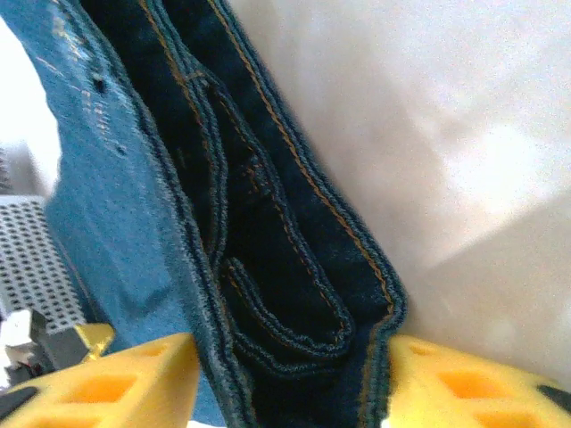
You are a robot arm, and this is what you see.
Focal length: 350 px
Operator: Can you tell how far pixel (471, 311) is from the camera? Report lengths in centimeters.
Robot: 7.8
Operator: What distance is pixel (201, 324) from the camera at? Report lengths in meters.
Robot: 0.084
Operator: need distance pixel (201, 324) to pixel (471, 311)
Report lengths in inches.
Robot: 2.5
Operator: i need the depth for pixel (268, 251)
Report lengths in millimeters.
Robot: 109
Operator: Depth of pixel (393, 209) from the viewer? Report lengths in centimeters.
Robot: 8.5
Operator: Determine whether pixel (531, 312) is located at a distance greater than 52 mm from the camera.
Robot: Yes.
